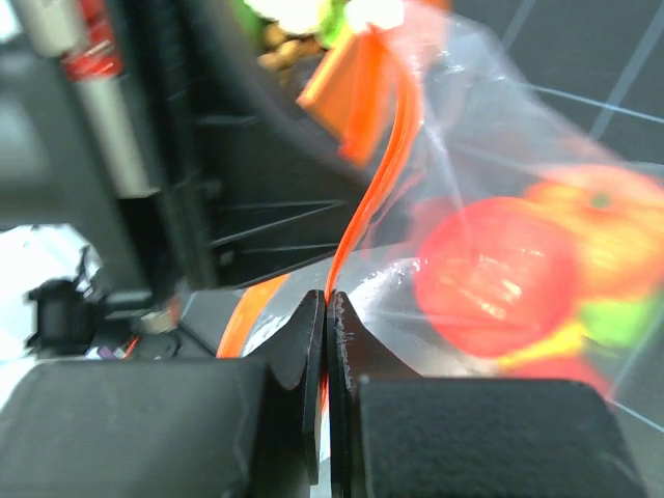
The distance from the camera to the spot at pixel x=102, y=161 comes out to 9 centimeters.
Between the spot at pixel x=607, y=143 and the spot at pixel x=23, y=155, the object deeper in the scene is the spot at pixel x=607, y=143.
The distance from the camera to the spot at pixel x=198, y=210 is 11 centimeters.
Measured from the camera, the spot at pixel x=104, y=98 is 8 centimeters away.
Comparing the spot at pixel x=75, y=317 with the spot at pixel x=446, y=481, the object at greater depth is the spot at pixel x=75, y=317.
